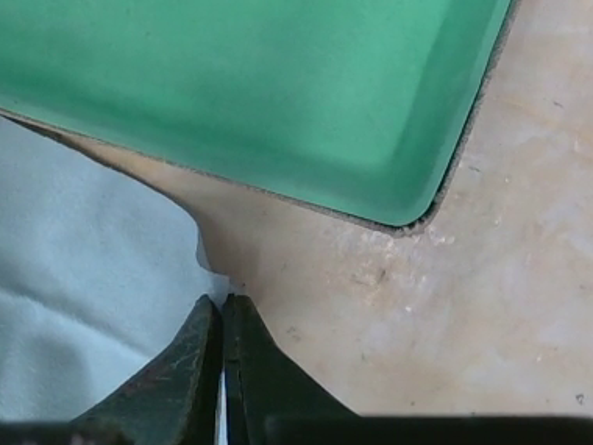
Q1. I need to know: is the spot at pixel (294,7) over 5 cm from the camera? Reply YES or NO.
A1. YES

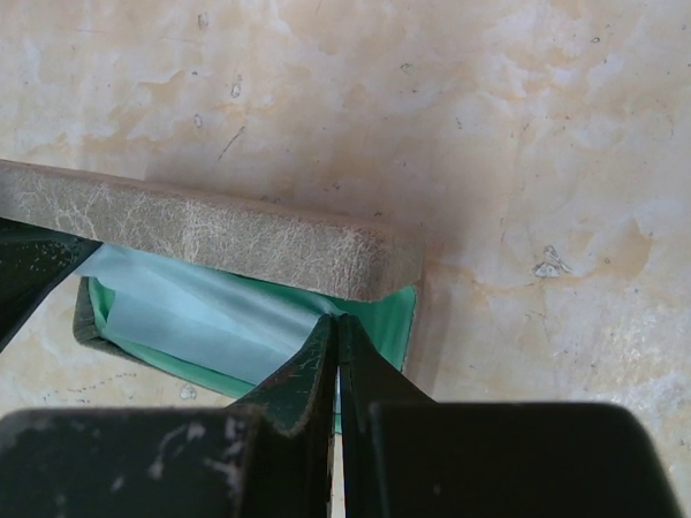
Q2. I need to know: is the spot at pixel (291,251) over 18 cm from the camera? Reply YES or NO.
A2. NO

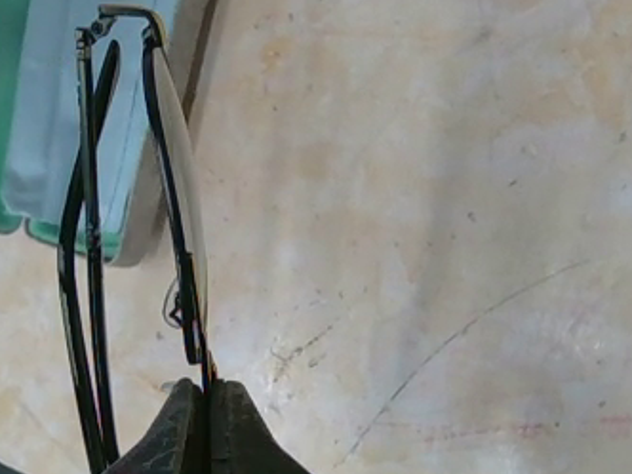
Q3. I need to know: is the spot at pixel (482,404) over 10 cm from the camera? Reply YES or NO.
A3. YES

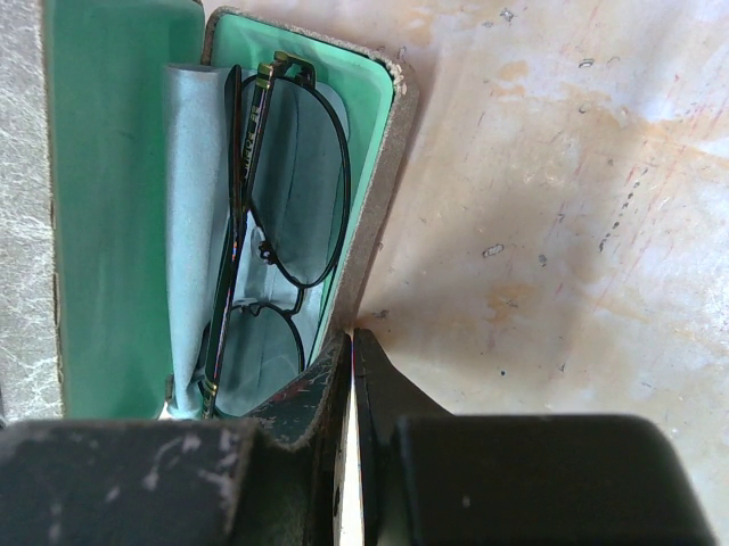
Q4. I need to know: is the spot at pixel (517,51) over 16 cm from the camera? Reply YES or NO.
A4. NO

